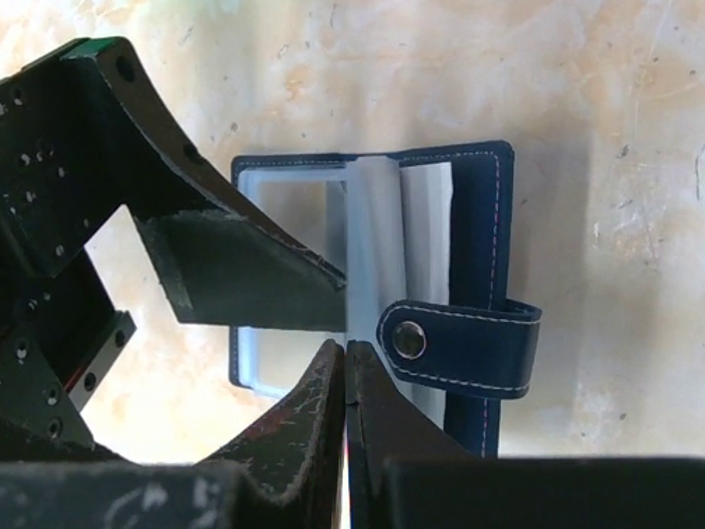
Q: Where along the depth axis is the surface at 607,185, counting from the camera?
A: 18.3 cm
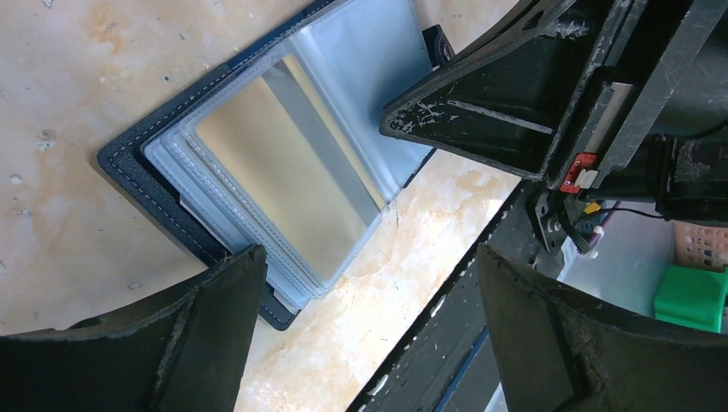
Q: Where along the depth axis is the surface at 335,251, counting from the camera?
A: 17.7 cm
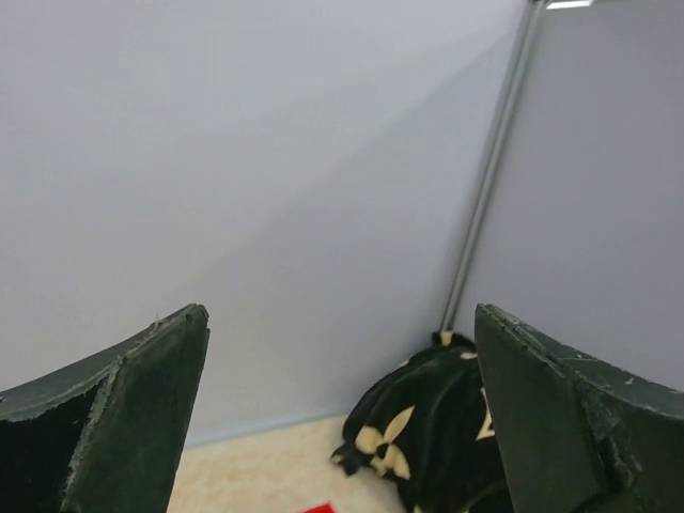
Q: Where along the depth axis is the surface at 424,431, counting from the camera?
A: 82.5 cm
